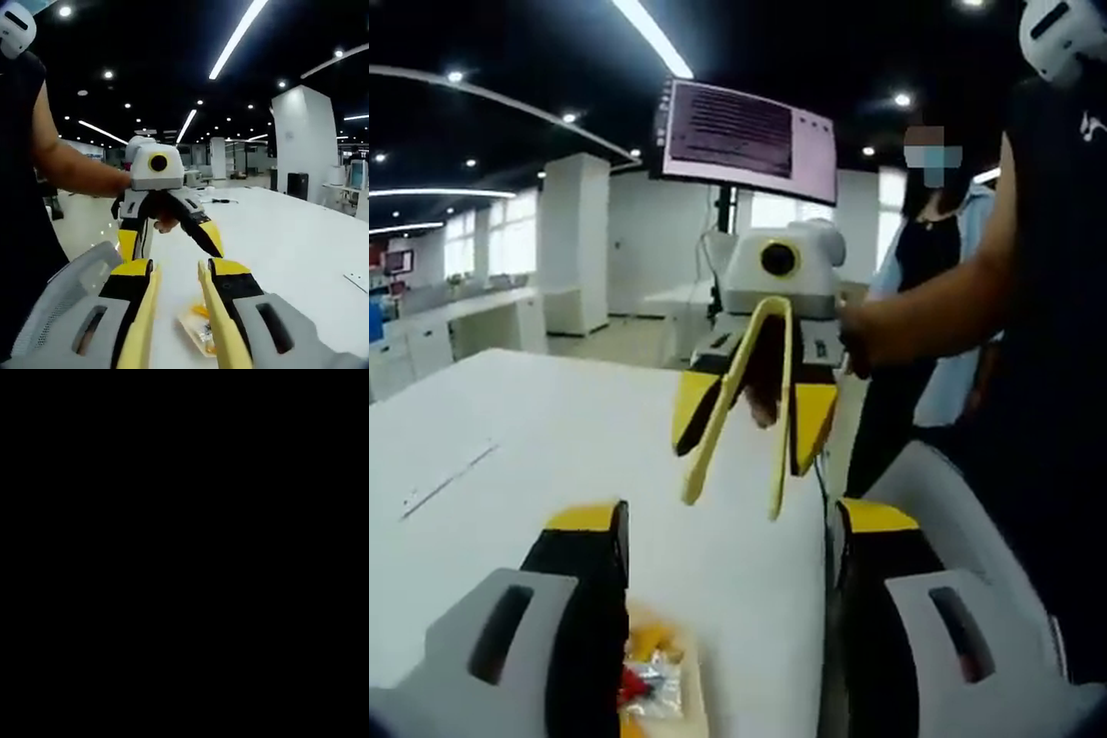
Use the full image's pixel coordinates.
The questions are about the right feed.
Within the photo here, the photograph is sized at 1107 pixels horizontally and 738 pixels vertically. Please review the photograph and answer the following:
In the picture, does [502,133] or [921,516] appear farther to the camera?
[502,133]

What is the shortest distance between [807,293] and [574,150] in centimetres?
496.9

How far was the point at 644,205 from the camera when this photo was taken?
437.7cm

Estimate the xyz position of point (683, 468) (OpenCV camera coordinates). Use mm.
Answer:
(-86, 159, 499)

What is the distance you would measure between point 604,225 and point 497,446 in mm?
4494

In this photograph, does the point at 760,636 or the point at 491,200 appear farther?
the point at 491,200

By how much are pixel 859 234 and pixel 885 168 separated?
113.7cm

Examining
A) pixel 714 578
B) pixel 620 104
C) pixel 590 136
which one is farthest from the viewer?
pixel 590 136

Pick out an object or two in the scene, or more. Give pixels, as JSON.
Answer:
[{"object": "tray", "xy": [697, 711]}, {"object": "white table", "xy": [441, 538]}]

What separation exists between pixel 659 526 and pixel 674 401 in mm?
399

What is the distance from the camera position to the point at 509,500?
0.361m

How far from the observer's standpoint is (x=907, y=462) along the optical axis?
0.305 meters

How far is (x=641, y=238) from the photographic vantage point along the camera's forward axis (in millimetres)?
4519

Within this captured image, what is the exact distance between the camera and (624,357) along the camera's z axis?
327.1 centimetres

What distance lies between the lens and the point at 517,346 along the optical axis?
8.514 ft

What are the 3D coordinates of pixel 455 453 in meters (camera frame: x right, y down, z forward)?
(-0.525, 0.163, 0.420)

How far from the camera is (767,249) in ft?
0.688

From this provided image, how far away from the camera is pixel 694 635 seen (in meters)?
0.233
